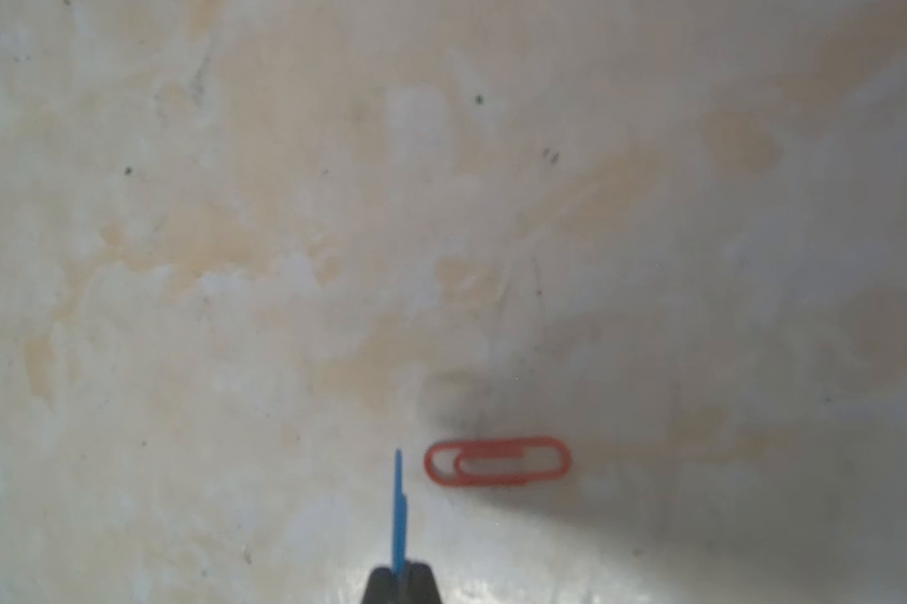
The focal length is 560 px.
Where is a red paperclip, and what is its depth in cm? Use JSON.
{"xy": [499, 462], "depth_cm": 10.3}
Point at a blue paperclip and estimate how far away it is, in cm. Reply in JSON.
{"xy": [400, 515], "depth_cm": 11.2}
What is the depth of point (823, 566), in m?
0.083
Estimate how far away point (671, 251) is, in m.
0.085
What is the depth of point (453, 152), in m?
0.098
